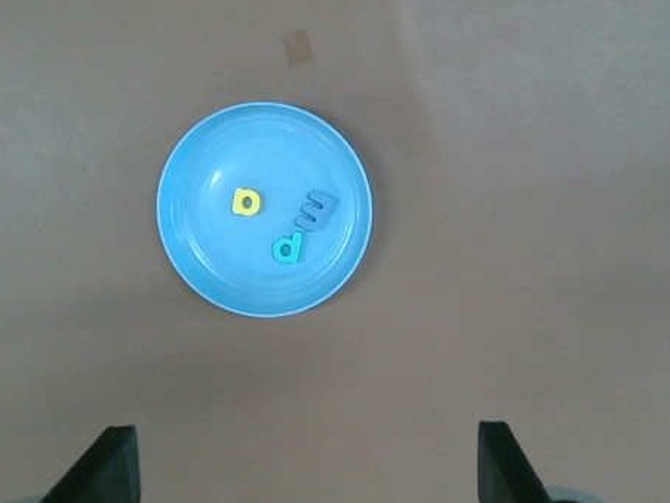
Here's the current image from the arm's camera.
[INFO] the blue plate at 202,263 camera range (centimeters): 55.1
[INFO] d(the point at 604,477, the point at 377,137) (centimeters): 41.0
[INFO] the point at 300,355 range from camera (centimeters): 57.5
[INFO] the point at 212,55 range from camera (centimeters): 52.9
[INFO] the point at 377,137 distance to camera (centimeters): 53.6
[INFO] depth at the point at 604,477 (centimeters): 58.4
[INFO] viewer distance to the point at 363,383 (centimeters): 57.7
